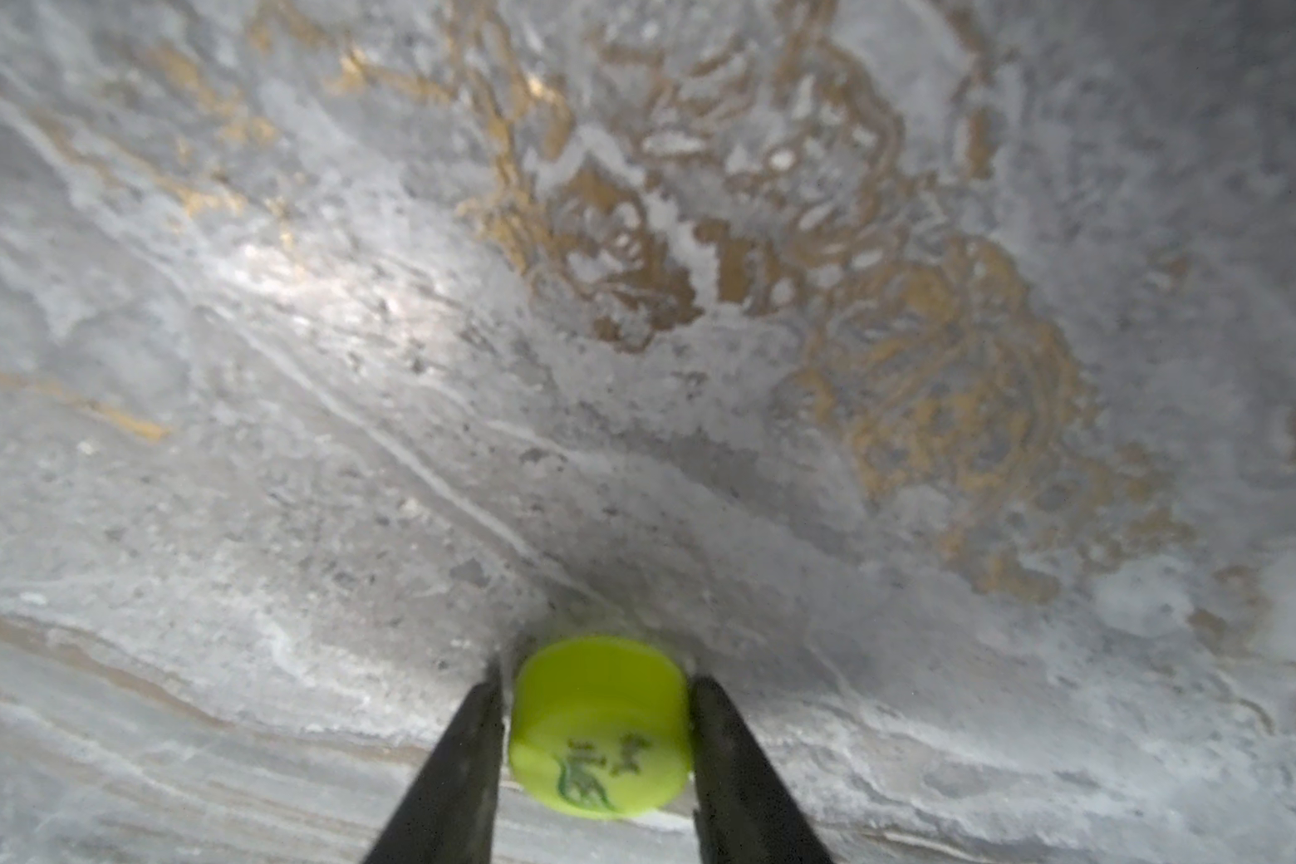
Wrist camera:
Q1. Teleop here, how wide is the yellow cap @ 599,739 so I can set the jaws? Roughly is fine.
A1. 0.03m.

